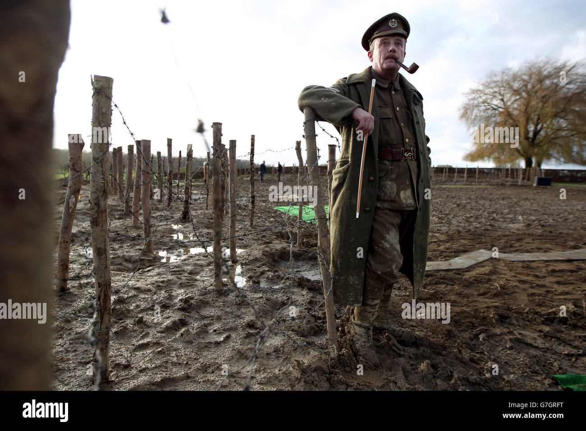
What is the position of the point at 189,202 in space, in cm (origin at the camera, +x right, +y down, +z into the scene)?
(-257, -32, 828)

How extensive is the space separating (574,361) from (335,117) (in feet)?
8.19

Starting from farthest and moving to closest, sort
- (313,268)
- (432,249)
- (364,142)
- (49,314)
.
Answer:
(432,249) → (313,268) → (364,142) → (49,314)

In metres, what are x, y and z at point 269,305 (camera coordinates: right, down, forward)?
(-0.23, 0.90, 3.35)

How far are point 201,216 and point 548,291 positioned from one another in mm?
7082

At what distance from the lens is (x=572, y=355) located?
253 centimetres

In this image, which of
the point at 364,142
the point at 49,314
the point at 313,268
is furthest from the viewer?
the point at 313,268

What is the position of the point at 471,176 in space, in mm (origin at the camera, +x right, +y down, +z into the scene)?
(17822, -3933, 33250)

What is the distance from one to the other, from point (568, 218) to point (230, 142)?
9.41m

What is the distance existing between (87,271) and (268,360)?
2.91 meters

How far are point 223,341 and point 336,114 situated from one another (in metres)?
1.87

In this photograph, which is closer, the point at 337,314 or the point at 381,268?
the point at 381,268

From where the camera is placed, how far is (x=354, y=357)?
233cm

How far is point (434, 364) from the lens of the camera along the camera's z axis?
7.72 feet

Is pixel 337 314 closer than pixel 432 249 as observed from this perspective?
Yes

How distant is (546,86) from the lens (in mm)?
24484

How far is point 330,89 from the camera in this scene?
2215mm

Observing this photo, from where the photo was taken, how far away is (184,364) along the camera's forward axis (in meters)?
2.28

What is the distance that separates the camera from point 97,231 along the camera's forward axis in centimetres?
199

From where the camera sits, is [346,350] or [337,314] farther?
[337,314]

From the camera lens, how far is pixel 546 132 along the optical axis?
2566 cm

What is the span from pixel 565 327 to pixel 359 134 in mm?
2633

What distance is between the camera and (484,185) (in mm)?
26406
